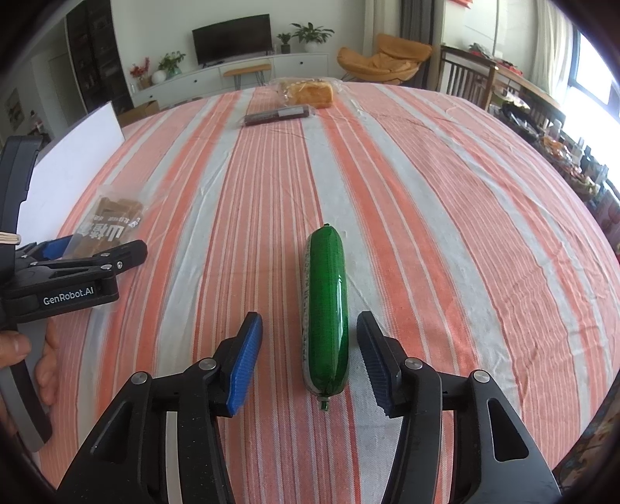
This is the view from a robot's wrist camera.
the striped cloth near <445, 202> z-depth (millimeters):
184
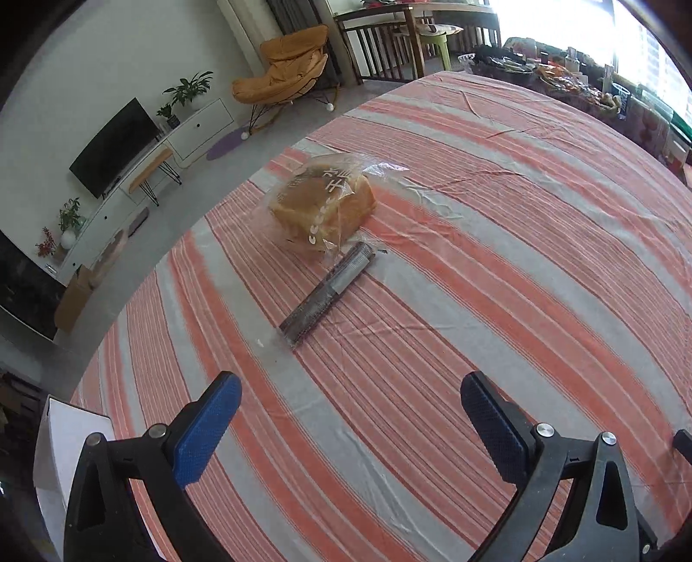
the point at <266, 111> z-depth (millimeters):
1759
